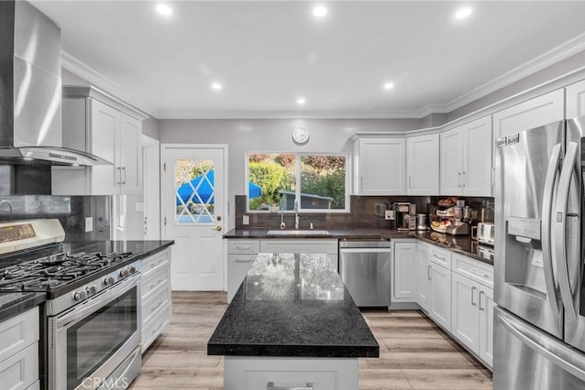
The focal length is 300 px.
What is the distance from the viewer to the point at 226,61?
2.55 metres

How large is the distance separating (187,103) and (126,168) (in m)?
1.47

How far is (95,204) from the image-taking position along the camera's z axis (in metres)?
2.83

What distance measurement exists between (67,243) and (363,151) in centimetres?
328

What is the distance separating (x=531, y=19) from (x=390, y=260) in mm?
2524

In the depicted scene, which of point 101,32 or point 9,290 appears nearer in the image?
point 9,290

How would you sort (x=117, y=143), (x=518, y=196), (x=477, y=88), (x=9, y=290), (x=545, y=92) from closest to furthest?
(x=9, y=290), (x=518, y=196), (x=545, y=92), (x=117, y=143), (x=477, y=88)

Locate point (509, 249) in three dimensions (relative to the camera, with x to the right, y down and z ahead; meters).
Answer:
(1.30, 0.33, 1.78)

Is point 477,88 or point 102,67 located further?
point 477,88

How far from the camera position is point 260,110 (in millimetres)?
4057

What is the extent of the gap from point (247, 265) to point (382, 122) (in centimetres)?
273

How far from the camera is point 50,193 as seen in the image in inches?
89.8

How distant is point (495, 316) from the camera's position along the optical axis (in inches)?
76.2

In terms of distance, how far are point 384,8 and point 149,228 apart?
3900 mm

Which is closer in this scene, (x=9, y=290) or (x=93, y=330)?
(x=9, y=290)

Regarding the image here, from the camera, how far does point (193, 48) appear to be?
2320 mm

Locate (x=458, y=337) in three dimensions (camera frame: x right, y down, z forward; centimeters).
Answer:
(147, 126, 262)

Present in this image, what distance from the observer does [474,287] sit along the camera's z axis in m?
2.39

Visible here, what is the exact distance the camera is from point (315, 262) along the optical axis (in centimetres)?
211

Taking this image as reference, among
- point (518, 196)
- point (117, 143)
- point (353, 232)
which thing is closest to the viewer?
point (518, 196)

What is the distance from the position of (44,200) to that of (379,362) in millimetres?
2959

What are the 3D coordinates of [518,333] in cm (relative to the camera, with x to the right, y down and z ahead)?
(130, 80, 170)

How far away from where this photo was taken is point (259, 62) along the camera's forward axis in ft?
8.42
